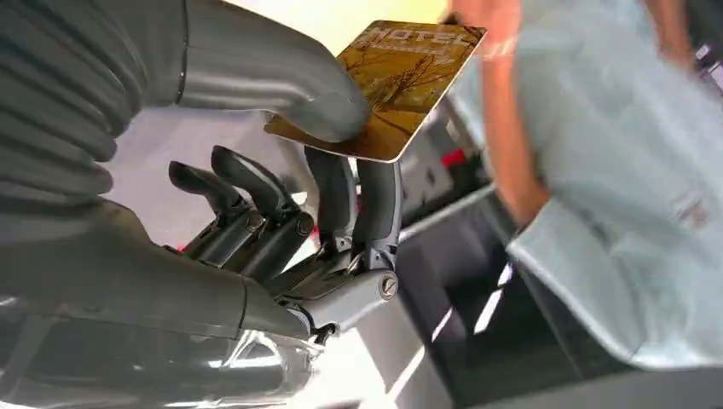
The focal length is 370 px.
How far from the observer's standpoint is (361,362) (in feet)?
9.935

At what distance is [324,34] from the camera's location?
524 mm

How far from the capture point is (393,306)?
3555 millimetres
